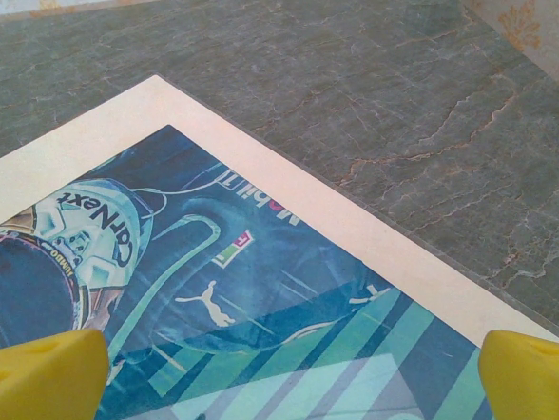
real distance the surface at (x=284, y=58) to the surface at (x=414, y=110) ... 10.6 centimetres
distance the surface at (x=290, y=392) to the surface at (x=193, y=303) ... 5.5 centimetres
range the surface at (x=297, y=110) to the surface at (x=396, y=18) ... 15.2 centimetres
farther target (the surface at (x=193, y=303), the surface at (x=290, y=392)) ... the surface at (x=193, y=303)
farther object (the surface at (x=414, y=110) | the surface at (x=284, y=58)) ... the surface at (x=284, y=58)
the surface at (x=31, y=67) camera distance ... 28.7 centimetres
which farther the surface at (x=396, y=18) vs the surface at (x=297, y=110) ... the surface at (x=396, y=18)
